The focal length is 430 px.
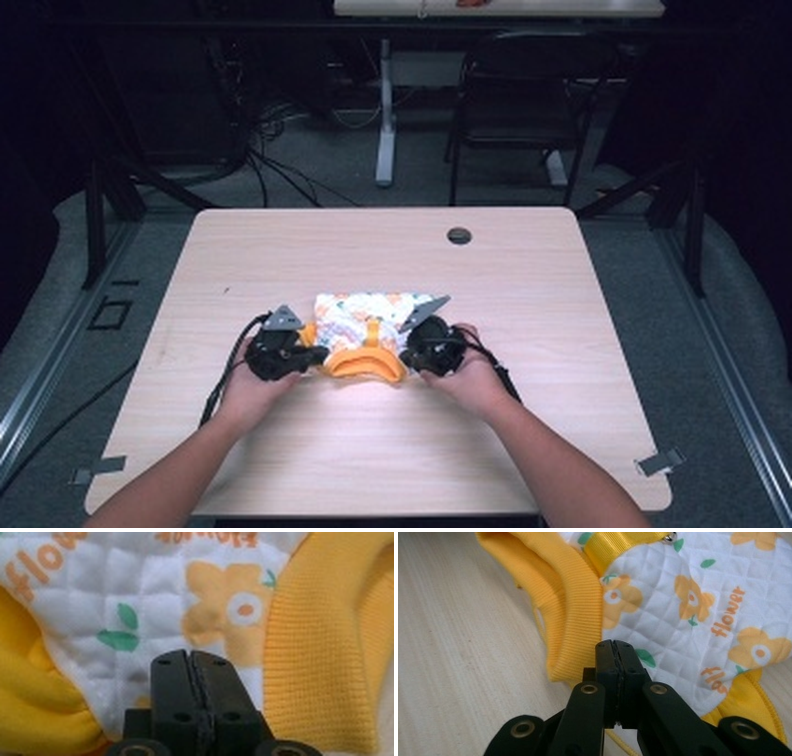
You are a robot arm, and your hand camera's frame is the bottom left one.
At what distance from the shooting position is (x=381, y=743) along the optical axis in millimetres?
136

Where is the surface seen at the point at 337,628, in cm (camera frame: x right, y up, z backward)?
(3.1, 0.3, -9.9)

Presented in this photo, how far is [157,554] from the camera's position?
4.42 inches

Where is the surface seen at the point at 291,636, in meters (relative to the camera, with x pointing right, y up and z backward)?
(0.022, 0.002, -0.103)

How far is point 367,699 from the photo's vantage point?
0.095 m

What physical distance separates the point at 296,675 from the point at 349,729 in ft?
0.053

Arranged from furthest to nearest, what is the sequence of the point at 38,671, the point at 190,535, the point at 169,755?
the point at 190,535 → the point at 38,671 → the point at 169,755

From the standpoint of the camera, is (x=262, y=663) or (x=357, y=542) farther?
(x=357, y=542)

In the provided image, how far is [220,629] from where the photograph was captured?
103 millimetres

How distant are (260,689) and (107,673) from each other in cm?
3.6

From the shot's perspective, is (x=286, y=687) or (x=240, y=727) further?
(x=286, y=687)

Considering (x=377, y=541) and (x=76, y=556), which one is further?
(x=377, y=541)

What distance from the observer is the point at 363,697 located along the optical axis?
0.312ft

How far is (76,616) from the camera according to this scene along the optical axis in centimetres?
10.2

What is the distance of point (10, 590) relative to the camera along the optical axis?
3.76 inches

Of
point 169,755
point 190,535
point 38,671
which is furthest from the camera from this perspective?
point 190,535

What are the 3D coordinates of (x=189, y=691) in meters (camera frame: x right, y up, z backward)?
(-0.002, -0.009, -0.085)

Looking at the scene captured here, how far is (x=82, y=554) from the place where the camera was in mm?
101

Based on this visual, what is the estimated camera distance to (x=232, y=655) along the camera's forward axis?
104mm

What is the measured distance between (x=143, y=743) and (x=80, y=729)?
0.025 meters

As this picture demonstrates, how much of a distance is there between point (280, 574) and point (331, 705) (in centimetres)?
4.5
